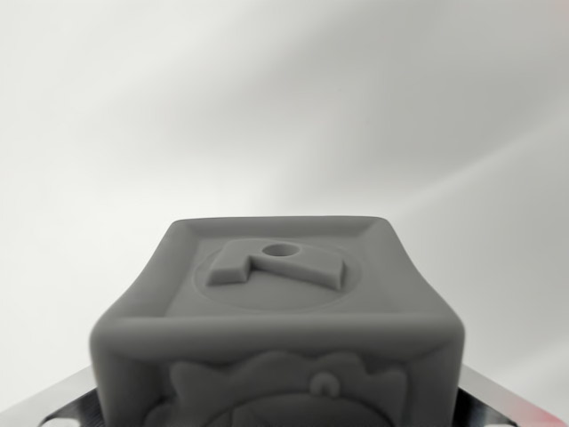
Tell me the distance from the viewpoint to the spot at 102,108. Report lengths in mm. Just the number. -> 220
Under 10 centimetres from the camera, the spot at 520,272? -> No.
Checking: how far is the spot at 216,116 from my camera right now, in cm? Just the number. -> 22
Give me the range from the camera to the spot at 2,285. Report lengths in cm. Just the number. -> 25
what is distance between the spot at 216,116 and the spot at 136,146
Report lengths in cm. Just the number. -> 4
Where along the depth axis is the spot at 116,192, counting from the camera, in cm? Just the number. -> 23
